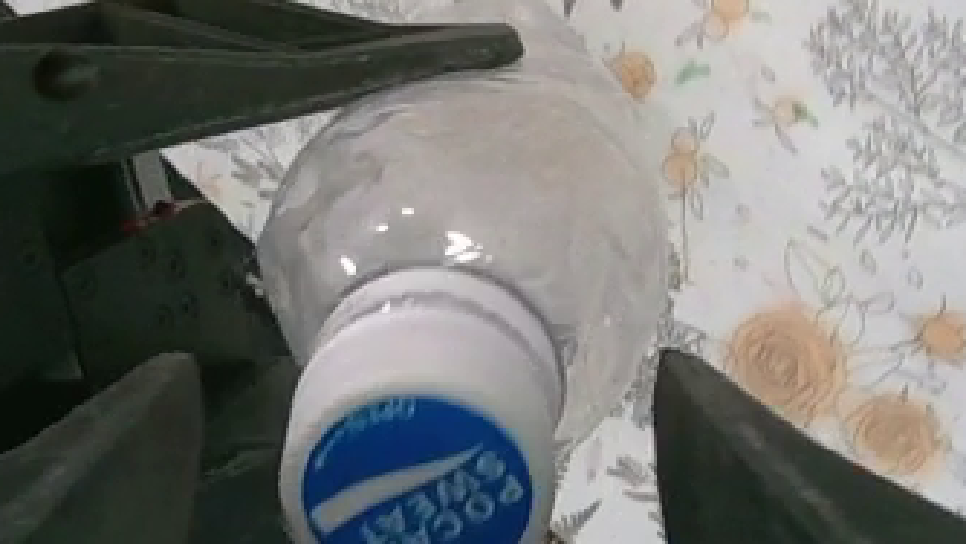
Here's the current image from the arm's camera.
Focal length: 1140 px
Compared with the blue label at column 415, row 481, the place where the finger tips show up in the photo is higher.
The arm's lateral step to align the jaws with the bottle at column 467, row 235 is 0.2 inches right.
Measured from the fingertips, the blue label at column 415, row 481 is 1.4 inches away.
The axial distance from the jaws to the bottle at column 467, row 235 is 0.5 inches.
